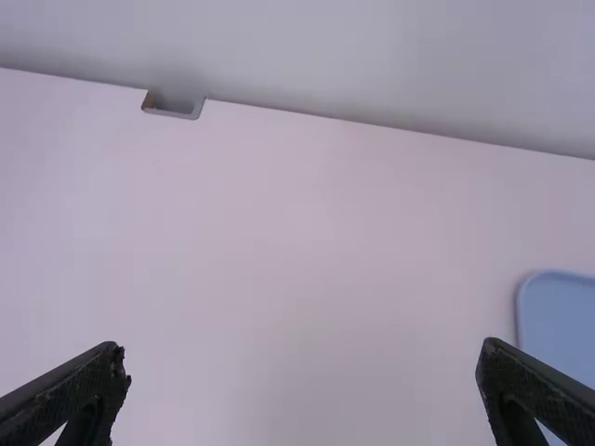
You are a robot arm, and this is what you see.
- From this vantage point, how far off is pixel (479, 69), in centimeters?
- Somewhere near 33.9 cm.
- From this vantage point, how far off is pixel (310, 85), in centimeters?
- Somewhere near 39.2 cm.
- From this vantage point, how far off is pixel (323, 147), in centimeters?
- Somewhere near 38.1 cm.
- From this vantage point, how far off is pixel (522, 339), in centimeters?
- Somewhere near 29.9 cm.
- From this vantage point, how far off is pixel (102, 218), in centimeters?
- Somewhere near 33.8 cm.
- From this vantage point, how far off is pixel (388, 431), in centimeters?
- Somewhere near 27.4 cm.
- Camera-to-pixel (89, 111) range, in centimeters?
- I'd estimate 39.0 cm.
